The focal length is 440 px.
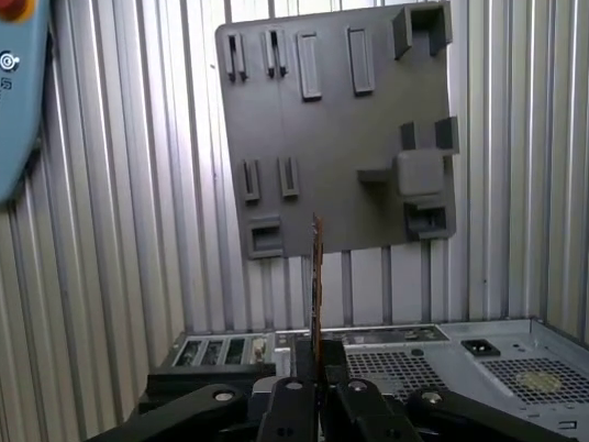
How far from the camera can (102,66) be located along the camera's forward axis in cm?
39.6

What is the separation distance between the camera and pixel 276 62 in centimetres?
39.1

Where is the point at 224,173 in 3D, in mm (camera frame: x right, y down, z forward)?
(-66, -45, 409)

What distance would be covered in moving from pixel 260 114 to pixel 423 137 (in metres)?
0.151

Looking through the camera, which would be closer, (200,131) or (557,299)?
(200,131)

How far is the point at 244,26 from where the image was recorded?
39.2 cm

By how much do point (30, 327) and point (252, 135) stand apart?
0.291 meters

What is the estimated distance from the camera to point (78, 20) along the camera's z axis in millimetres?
393

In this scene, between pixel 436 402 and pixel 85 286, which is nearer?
pixel 436 402

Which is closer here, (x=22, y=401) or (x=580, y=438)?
(x=580, y=438)

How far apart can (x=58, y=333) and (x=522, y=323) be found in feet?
1.500

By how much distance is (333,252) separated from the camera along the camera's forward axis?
0.419 m

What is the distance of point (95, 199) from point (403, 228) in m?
0.295

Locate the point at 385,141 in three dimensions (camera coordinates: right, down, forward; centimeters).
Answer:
(8.3, -7.3, 40.7)

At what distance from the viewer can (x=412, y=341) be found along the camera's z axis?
1.258 ft

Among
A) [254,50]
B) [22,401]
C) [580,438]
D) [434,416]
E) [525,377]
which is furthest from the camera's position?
[22,401]

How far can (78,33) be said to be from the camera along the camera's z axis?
0.393 metres

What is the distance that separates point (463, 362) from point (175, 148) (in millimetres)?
309

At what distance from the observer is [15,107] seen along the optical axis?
1.177 ft

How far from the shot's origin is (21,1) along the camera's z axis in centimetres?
34.1

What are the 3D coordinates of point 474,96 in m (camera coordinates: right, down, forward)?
(0.168, -0.117, 0.415)

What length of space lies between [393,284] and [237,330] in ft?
0.526

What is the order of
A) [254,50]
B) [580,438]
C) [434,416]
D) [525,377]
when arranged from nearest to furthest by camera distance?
[434,416] → [580,438] → [525,377] → [254,50]
